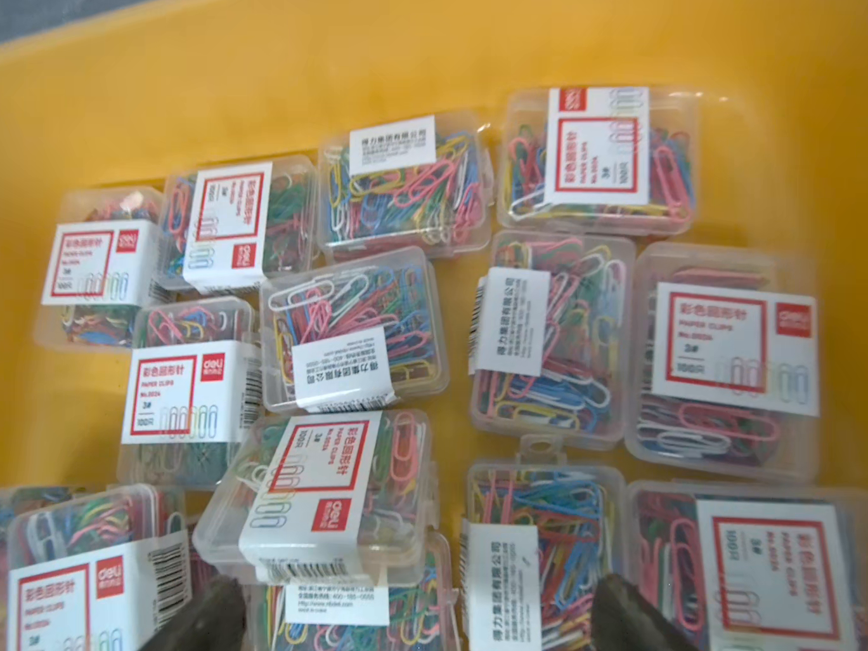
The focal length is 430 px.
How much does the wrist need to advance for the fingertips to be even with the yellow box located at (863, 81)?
Something like 8.9 centimeters.
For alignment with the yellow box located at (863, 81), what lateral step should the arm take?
About 13.4 centimeters right, I think.
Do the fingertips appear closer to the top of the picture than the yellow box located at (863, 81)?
No.
